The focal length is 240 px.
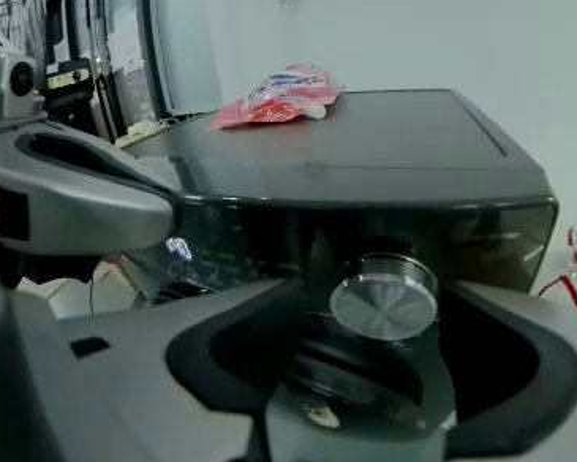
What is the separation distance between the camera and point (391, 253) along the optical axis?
127 mm

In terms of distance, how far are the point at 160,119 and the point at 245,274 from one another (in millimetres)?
1859

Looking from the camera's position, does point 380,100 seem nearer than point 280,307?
No

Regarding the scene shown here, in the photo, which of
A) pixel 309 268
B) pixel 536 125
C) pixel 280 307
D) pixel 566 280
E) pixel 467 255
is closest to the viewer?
pixel 280 307

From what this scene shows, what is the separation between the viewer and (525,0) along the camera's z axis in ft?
0.802

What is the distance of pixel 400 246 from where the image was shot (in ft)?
0.408

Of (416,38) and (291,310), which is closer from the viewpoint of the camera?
(291,310)

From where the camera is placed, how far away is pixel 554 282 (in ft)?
0.907

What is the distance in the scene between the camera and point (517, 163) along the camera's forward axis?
105 millimetres

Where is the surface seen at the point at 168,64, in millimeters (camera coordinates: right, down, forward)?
(-940, -1089, 1445)

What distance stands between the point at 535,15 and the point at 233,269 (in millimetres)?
1002

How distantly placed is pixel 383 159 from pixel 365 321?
0.373 ft

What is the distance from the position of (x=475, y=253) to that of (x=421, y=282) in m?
0.036

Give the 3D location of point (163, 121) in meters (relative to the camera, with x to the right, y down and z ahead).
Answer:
(-0.941, -0.721, 1.609)

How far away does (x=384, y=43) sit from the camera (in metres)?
0.573

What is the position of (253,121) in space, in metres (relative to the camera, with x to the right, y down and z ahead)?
(-0.059, -0.159, 0.340)

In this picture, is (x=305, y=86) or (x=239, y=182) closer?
(x=239, y=182)

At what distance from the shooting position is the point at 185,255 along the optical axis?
0.722ft

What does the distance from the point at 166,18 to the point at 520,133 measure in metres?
2.163

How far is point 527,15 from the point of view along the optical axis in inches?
10.65

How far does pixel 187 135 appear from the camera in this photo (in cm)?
38.2

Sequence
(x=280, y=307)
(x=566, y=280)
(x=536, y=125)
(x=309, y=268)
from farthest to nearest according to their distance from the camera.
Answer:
(x=536, y=125) > (x=566, y=280) > (x=309, y=268) > (x=280, y=307)

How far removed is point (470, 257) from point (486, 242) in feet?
0.042
